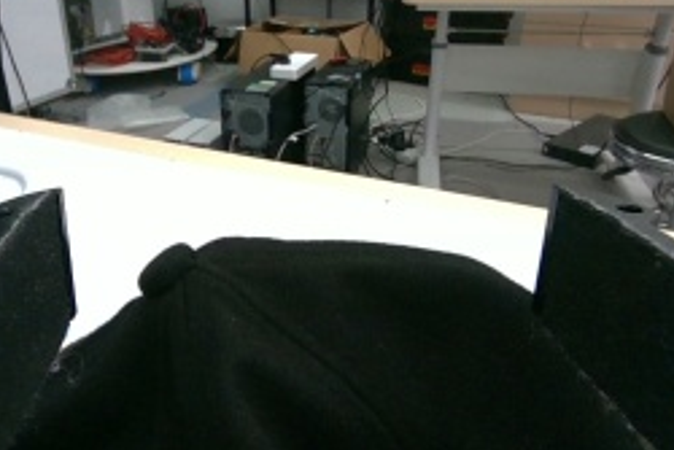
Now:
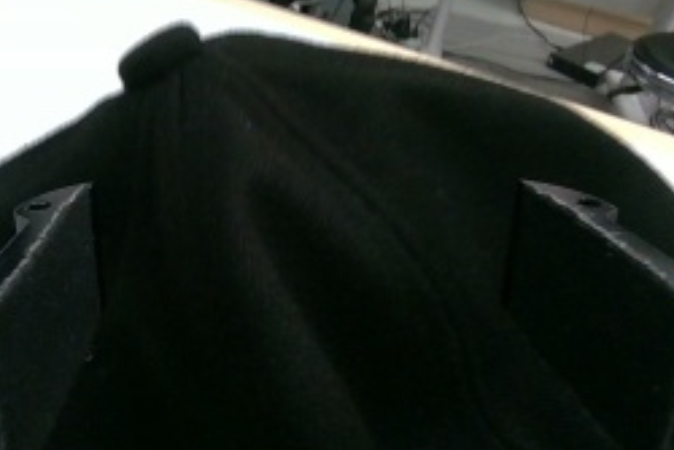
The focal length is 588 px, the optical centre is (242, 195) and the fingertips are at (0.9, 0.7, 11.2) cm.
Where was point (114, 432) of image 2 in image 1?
out of view
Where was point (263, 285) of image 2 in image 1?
[251, 440]
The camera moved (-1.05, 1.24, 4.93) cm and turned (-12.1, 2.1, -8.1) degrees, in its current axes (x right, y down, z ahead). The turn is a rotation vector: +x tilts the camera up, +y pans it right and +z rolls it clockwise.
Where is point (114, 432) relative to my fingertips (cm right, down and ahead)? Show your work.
Match in image 1: out of view, so can't triangulate
Depth ≈ 15.4 cm
Right of the camera = (x − centre x) × depth ÷ focal length = (114 − 242) × 15.4 ÷ 588 = -3.4 cm
Down from the camera = (y − centre y) × depth ÷ focal length = (432 − 195) × 15.4 ÷ 588 = 6.2 cm
Offset = (right, down, depth) − fingertips = (-3.4, 6.2, 15.4) − (0.9, 0.7, 11.2) = (-4.3, 5.5, 4.2) cm
If I closed now, would that point be between the fingertips? no
